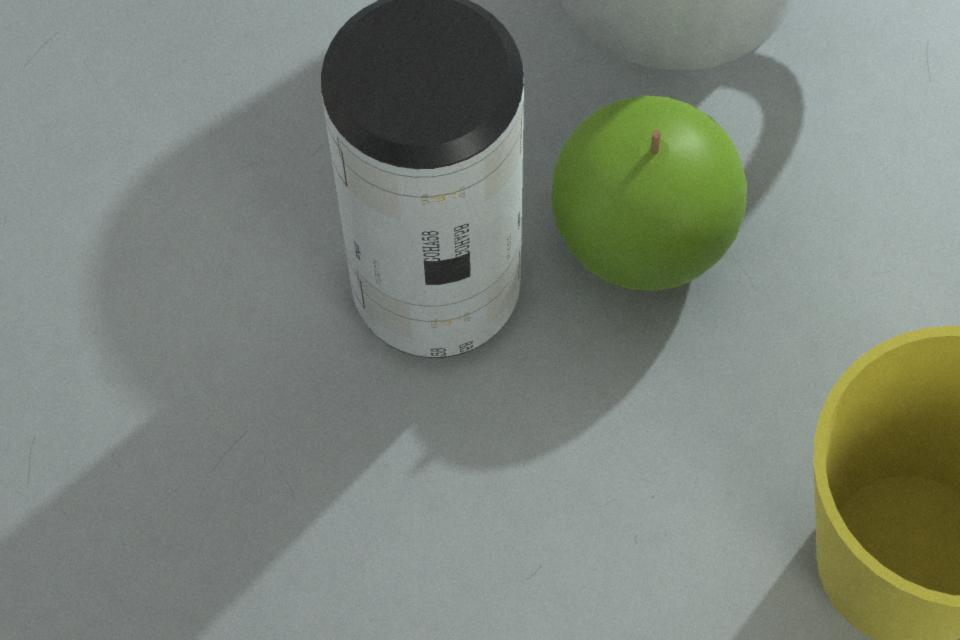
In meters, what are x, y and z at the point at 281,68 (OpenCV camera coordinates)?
(-0.066, -0.083, 0.713)

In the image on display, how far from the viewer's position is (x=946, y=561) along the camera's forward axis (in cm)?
63.8

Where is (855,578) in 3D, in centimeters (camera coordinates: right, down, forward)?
(10.1, 7.0, 57.9)

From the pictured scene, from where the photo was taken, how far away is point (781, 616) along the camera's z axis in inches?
25.04

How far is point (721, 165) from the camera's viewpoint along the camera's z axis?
642 mm

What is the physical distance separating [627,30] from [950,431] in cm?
17.1

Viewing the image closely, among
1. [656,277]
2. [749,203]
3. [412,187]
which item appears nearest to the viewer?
[412,187]

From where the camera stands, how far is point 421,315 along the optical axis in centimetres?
63.7

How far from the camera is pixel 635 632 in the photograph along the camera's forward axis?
2.081 feet

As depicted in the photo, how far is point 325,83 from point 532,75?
0.163 m

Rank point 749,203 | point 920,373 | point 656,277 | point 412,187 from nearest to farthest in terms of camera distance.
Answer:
point 412,187 → point 920,373 → point 656,277 → point 749,203

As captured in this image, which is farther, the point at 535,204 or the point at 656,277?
the point at 535,204

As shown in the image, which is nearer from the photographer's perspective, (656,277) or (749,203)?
(656,277)

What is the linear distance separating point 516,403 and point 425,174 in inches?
5.08

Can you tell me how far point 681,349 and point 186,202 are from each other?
0.544 ft

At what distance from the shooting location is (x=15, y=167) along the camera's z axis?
69.9cm

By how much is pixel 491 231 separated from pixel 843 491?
13.4cm

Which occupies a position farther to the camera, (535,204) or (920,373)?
(535,204)

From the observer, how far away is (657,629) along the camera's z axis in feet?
2.082

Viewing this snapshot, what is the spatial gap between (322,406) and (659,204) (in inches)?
4.81

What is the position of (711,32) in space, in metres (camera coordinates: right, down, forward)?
(0.074, -0.092, 0.691)

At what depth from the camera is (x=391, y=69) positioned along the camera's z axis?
21.97 inches

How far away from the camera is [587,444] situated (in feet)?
2.160
